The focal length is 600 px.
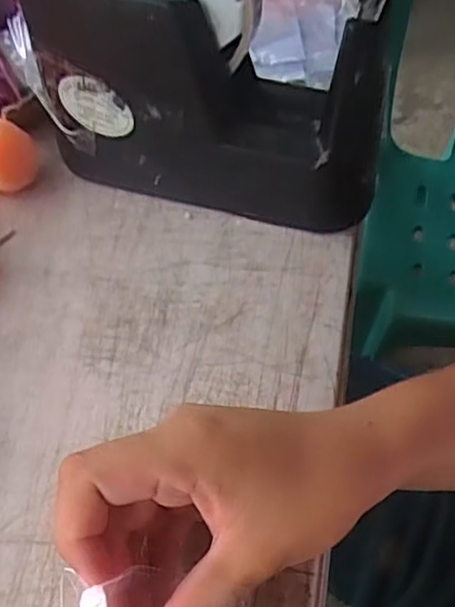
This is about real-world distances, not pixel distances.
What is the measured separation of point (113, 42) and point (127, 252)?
9.5cm

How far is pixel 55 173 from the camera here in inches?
15.50

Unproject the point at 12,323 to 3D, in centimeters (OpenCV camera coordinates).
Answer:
(-11.1, 1.5, 32.4)

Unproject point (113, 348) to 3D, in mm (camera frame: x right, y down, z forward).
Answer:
(-57, 26, 309)

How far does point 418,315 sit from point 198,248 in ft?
1.478

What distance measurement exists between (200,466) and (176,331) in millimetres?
131

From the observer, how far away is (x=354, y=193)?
0.342 m

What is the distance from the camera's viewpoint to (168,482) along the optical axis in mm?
187

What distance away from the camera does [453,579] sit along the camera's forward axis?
0.331 meters

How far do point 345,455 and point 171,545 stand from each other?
8.5 cm

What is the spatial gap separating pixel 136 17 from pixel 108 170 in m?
0.091

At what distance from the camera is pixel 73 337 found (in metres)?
0.314

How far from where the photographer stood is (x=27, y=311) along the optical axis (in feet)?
1.076

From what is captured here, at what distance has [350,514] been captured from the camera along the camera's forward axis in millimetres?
206

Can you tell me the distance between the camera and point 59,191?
387mm

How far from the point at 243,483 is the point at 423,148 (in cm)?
172.6

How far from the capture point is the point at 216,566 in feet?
0.625

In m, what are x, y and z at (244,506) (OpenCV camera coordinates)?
(0.006, 0.069, 0.191)

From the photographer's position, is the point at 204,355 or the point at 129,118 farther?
the point at 129,118
